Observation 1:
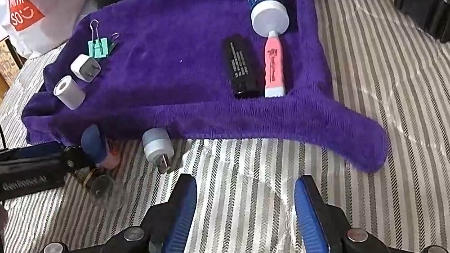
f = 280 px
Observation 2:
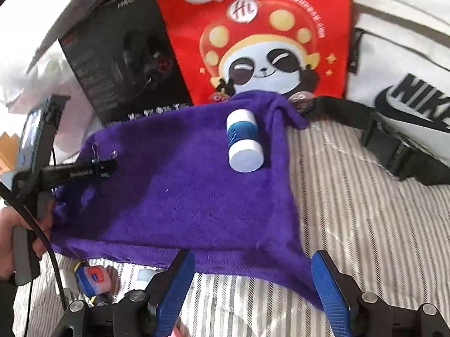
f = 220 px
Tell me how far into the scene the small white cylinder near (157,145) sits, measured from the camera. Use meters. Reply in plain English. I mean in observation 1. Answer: Depth: 0.201 meters.
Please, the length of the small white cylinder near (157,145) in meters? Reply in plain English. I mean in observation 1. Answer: It measures roughly 0.036 meters.
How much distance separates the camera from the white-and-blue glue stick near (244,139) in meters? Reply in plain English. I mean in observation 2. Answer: Looks like 0.223 meters.
